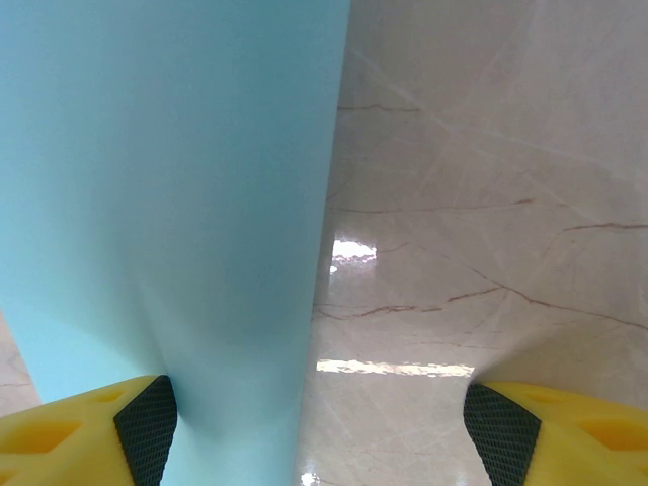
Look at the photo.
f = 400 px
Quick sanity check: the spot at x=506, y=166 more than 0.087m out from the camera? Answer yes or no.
no
